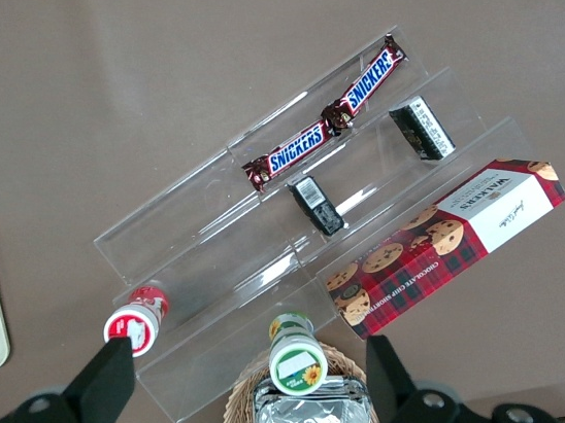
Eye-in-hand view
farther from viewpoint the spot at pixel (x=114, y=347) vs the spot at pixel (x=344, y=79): spot at pixel (x=344, y=79)
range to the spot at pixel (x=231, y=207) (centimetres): 58.3
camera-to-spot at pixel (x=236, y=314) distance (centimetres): 56.1
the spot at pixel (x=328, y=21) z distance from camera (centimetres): 55.9
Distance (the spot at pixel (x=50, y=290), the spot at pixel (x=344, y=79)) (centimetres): 51.4
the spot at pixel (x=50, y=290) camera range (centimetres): 58.9
